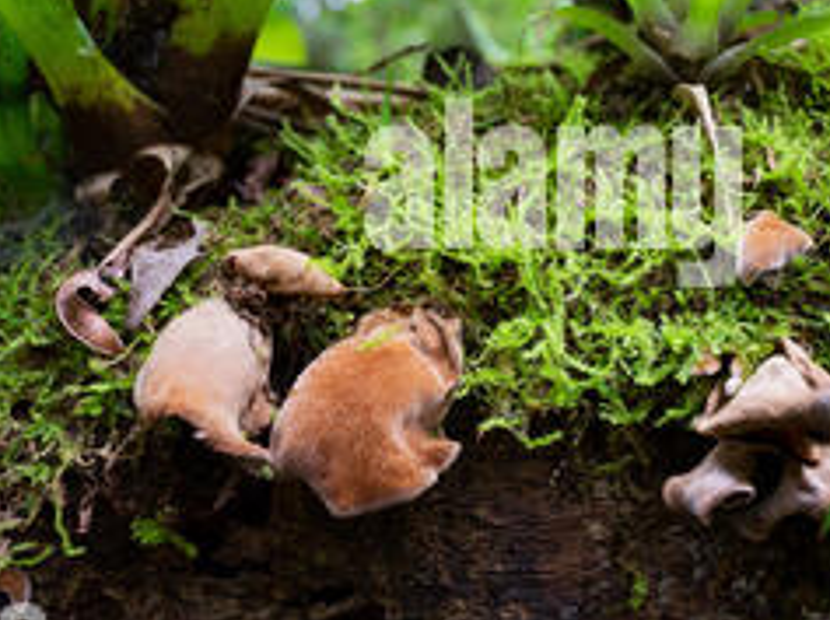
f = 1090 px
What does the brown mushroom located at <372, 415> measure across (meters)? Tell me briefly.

About 0.050 m.

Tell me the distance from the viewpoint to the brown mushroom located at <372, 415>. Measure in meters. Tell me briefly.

Somewhere near 0.250 m.

